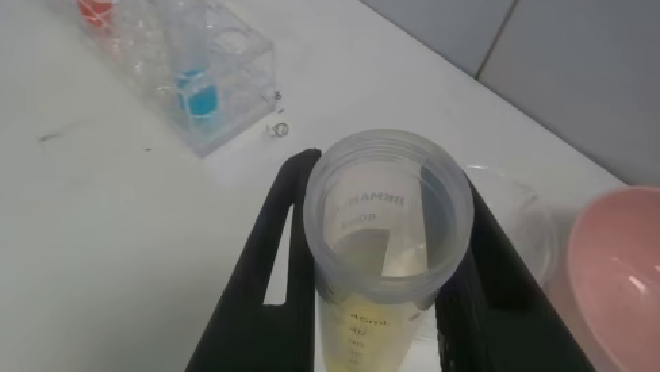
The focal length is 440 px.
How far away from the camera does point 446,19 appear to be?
0.425 meters

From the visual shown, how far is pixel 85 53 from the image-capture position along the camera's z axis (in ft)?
1.361

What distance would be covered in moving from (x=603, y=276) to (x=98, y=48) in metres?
0.481

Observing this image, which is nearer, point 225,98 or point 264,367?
point 264,367

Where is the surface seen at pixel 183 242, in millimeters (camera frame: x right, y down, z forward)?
(-107, 41, 319)

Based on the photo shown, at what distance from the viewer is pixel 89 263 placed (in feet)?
0.997

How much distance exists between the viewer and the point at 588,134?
0.390 metres

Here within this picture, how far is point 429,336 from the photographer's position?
0.301m

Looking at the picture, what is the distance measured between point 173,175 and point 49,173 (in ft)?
0.308

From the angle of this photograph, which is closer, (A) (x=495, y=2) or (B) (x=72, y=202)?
(B) (x=72, y=202)

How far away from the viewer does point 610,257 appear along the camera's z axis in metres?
0.324

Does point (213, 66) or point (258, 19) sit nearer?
point (213, 66)

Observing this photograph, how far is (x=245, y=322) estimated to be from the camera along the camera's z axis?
0.074m

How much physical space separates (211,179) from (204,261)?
70mm

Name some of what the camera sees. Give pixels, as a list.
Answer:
- tube [380,259]

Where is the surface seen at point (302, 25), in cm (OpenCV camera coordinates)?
(-2.9, -16.9, 46.3)

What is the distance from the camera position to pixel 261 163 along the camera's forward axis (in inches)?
14.33

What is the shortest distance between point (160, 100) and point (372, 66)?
20.4 cm
